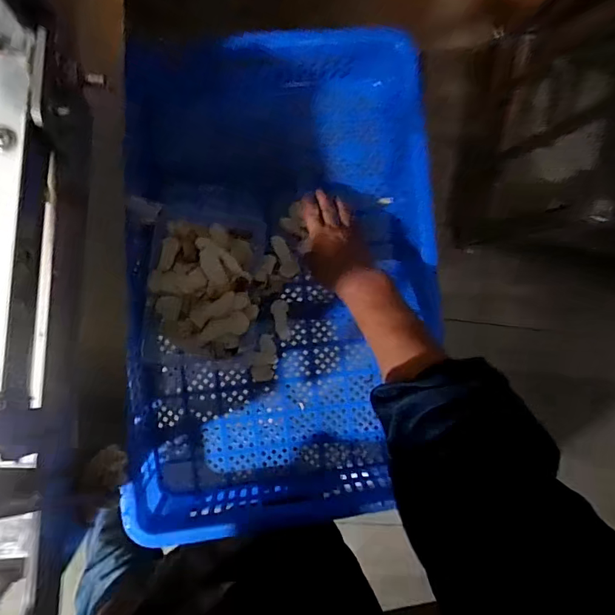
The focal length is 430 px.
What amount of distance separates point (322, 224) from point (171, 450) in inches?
14.80

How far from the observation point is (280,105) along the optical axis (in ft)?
1.905

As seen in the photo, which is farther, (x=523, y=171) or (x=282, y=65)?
(x=523, y=171)

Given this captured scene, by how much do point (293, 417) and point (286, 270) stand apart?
21.2cm

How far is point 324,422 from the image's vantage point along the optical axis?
2.037 feet

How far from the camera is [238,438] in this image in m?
0.612

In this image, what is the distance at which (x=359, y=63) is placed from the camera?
0.543 meters

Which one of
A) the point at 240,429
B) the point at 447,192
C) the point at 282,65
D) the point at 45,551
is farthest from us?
the point at 447,192

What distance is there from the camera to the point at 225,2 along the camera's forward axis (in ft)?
3.914

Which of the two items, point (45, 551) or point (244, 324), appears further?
point (244, 324)

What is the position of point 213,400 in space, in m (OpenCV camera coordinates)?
(-0.133, 0.132, 0.606)

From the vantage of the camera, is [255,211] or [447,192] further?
[447,192]

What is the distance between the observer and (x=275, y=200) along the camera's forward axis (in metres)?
0.590

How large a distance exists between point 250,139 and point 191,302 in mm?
239

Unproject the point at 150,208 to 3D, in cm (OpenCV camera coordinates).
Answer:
(-20.7, -13.0, 56.2)

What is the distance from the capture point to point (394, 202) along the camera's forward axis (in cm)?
59.8

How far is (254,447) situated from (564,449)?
61.68 inches

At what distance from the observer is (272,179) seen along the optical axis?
1.940 feet

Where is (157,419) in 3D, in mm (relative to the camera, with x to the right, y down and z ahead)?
(-212, 158, 604)

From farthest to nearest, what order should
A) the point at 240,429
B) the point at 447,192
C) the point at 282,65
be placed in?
the point at 447,192, the point at 240,429, the point at 282,65

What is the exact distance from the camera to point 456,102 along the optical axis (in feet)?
3.588

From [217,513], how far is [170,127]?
518mm

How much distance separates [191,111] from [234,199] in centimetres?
13.1
